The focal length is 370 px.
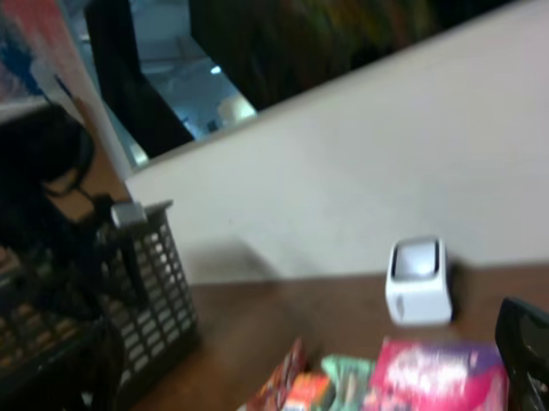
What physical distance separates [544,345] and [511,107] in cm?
54.6

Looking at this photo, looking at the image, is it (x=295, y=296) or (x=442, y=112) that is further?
(x=295, y=296)

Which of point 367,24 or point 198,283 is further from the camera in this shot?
point 198,283

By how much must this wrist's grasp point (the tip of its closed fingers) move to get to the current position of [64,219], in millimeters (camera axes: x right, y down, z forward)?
(-216, -20, 291)

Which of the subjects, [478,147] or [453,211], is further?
[453,211]

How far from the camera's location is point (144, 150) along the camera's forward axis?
114.4 centimetres

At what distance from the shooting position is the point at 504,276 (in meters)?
0.556

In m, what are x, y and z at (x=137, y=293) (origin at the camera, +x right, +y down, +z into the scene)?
(-0.139, 0.091, 0.391)

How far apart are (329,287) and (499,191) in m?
0.367

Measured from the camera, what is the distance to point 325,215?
76.2cm

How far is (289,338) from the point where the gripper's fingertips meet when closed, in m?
0.575

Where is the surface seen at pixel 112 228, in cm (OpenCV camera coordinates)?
(-17.8, 2.6, 42.1)

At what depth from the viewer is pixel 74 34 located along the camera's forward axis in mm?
1085

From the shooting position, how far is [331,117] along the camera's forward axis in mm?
675

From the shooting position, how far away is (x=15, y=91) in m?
1.013

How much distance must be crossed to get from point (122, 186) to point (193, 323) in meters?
0.606

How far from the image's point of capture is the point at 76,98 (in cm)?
109.3

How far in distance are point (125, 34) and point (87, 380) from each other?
43.89 inches

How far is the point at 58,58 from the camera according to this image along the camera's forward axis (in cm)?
105.8

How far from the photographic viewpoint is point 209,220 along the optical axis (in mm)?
984

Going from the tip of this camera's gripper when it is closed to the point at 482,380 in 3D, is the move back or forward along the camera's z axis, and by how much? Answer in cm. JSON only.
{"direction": "forward", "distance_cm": 23.6}

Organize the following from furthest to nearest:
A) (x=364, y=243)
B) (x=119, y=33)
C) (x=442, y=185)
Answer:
(x=119, y=33), (x=364, y=243), (x=442, y=185)

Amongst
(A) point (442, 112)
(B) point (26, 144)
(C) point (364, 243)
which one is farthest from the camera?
(C) point (364, 243)

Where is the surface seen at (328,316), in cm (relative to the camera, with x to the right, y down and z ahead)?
(9.7, 19.7, 65.1)

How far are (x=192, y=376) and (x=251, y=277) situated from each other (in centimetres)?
35.4

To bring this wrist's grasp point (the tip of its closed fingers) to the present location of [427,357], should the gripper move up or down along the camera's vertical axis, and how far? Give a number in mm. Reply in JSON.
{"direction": "down", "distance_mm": 126}

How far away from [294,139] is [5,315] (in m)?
0.531
